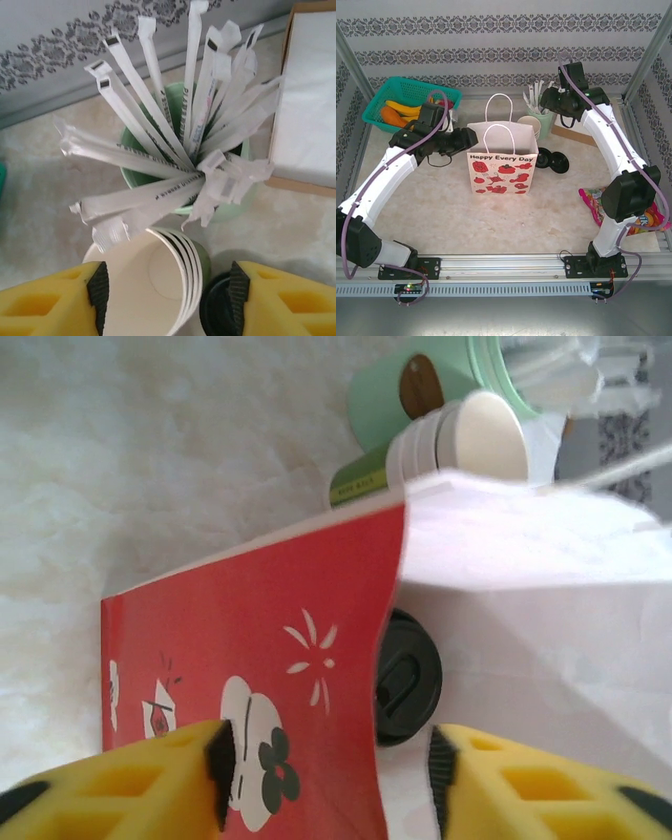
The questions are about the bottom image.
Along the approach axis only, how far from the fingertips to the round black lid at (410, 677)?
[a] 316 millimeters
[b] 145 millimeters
[b] 145 millimeters
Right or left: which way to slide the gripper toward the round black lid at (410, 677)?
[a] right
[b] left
[a] right
